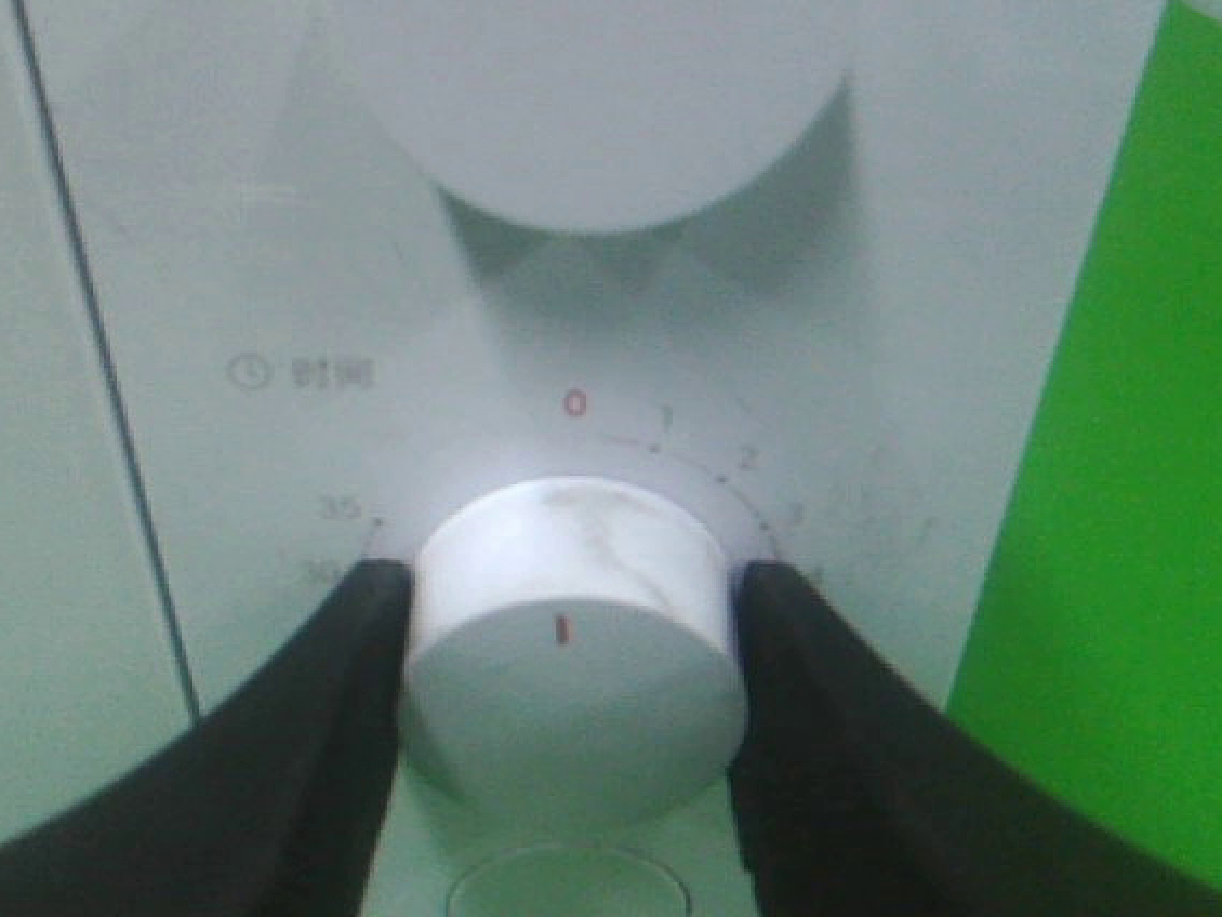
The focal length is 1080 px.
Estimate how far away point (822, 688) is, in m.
0.091
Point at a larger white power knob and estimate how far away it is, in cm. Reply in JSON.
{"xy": [593, 31], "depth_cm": 7.2}
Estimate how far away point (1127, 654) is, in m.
0.246
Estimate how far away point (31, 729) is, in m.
0.129
